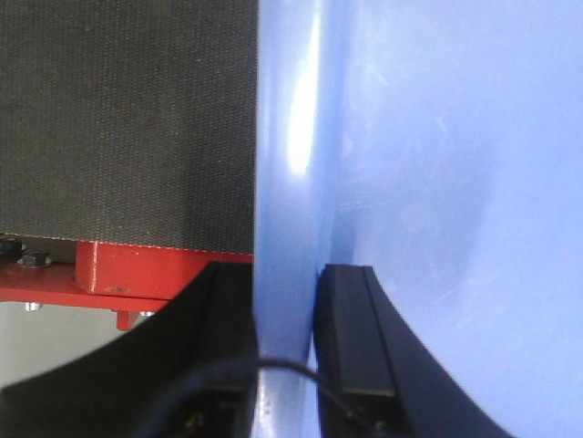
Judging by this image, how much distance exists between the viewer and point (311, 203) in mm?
94

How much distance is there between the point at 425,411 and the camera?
64mm

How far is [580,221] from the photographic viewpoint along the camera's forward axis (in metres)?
0.14

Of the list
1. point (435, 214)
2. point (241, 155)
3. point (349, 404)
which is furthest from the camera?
point (241, 155)

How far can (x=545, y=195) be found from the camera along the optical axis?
13.4 cm

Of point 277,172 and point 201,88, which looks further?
point 201,88

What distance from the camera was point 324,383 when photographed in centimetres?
7.6

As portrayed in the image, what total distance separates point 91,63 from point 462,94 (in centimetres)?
16.9

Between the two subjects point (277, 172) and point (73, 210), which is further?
point (73, 210)

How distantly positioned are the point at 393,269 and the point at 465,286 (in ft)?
0.08

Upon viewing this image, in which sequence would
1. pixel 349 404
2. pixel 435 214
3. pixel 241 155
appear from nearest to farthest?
pixel 349 404 < pixel 435 214 < pixel 241 155

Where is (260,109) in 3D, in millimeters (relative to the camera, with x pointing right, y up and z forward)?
(-4, 18, 91)

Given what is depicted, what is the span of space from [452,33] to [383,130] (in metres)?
0.03

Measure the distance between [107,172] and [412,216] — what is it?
6.00 inches

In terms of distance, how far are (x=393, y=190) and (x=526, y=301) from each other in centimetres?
6.0

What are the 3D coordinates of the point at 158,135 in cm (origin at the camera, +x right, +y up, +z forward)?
(-5.9, 3.1, 21.8)

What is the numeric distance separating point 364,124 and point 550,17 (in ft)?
0.18

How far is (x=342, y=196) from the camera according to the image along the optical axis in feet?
0.45

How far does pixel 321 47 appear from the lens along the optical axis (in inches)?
3.58

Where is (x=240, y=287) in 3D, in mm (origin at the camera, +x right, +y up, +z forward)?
(-9, -19, 98)

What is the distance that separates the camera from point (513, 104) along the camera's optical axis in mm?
126

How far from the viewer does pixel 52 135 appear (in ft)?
0.72
